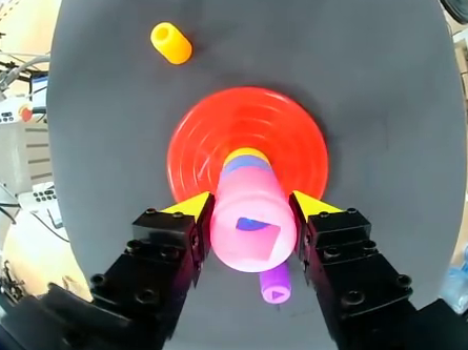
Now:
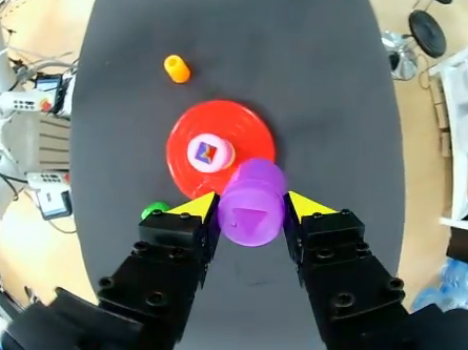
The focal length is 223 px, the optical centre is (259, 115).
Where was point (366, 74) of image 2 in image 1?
[425, 42]
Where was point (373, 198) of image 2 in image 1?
[433, 199]
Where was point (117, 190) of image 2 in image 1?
[113, 213]
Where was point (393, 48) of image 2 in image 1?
hidden
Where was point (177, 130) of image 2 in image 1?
[179, 134]
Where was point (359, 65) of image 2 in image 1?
[416, 30]
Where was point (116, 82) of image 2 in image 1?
[96, 72]
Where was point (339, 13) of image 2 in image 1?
out of view
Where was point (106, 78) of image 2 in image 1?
[85, 68]
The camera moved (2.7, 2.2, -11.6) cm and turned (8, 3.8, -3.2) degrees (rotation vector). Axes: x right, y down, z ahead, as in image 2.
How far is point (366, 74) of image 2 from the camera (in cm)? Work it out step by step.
Match in image 1: (425, 42)
Lens distortion: too large to triangulate
Depth ≈ 39.7 cm
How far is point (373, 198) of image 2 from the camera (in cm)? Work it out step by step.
Match in image 1: (433, 199)
Lens distortion: too large to triangulate
Depth ≈ 35.1 cm
